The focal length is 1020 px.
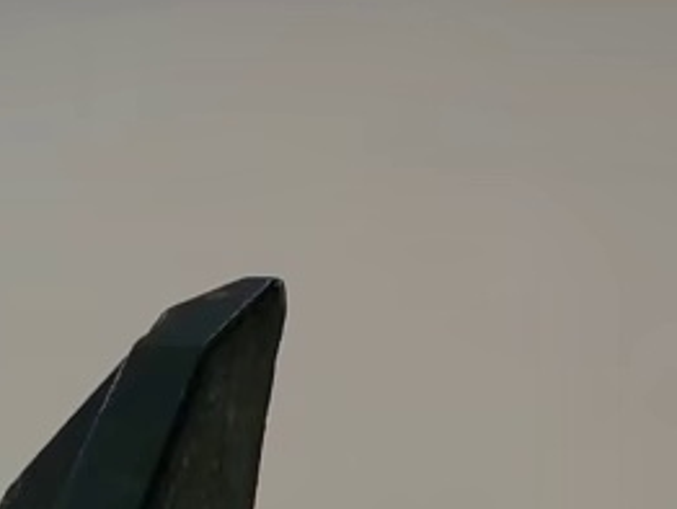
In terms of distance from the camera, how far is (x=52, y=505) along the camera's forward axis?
0.08 metres

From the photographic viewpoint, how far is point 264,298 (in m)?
0.11

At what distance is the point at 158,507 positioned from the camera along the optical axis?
8.1 centimetres

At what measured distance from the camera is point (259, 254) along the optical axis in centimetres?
37.0
